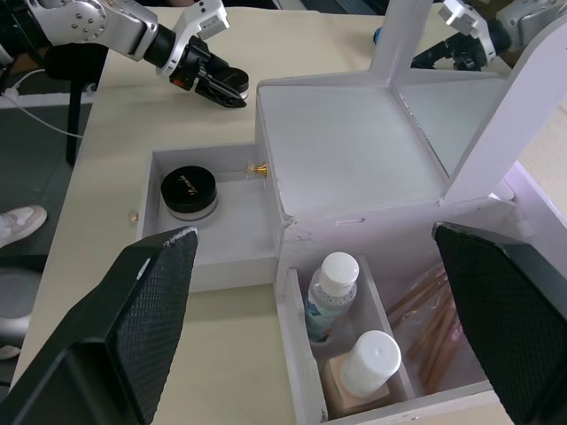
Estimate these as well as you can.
(1) Compute the depth of the spot at pixel <295, 365> in camera coordinates.
A: 26.6 cm B: 55.3 cm
Solution: A
(2) Where along the depth axis is the spot at pixel <296, 323>, counting from the camera?
A: 25.6 cm B: 12.0 cm
Solution: A
(3) how far away is the spot at pixel <276, 152> from the camera in this shot
A: 15.2 cm B: 26.9 cm
Solution: B
(4) Compare the depth of the spot at pixel <414, 207> and the spot at pixel <543, 54>; which is closer to the camera?
A: the spot at pixel <543, 54> B: the spot at pixel <414, 207>
Solution: A
